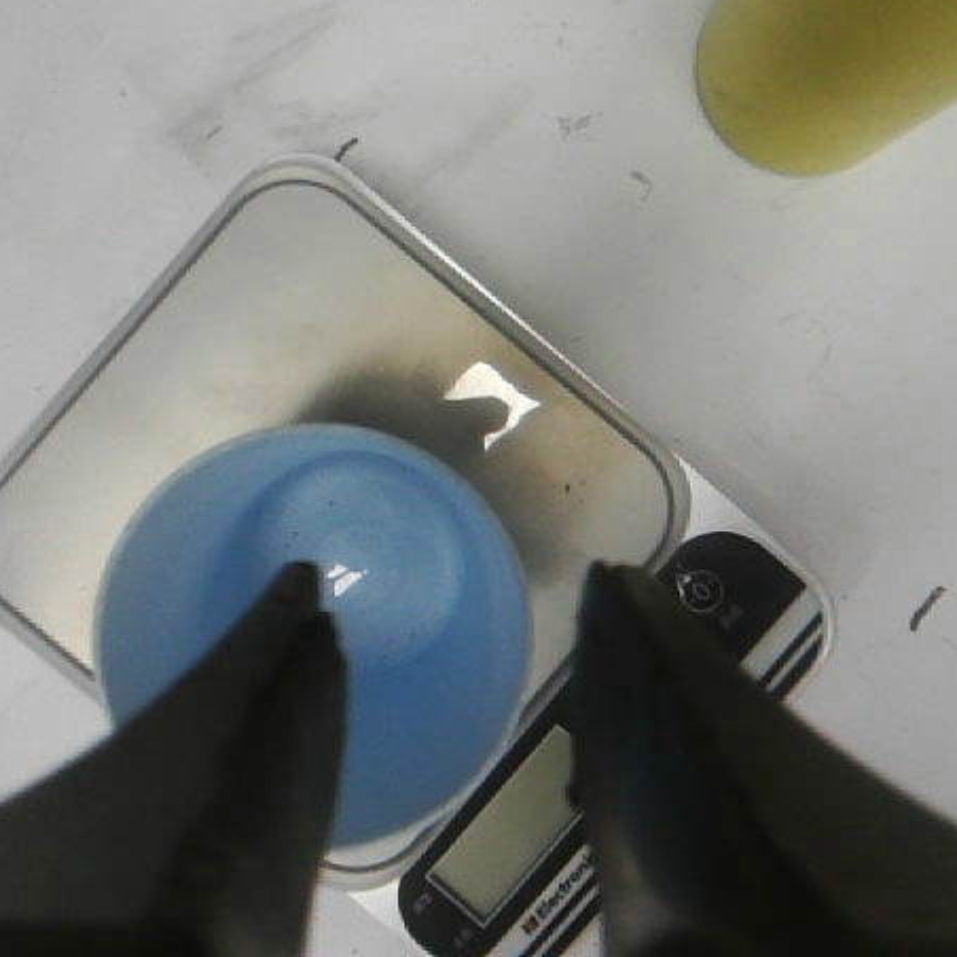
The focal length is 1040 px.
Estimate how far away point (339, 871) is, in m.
0.259
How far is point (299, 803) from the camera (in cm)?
10.1
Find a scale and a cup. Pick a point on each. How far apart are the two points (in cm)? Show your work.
Scale: pixel (310, 305), depth ≈ 25.8 cm
Cup: pixel (422, 581), depth ≈ 20.9 cm
Gap across the image ≈ 6.7 cm
Depth gap = 25.8 - 20.9 = 4.9 cm
Straight-line distance = sqrt(gap across the image^2 + depth gap^2) = sqrt(6.7^2 + 4.9^2) = 8.3 cm
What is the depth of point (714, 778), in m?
0.079
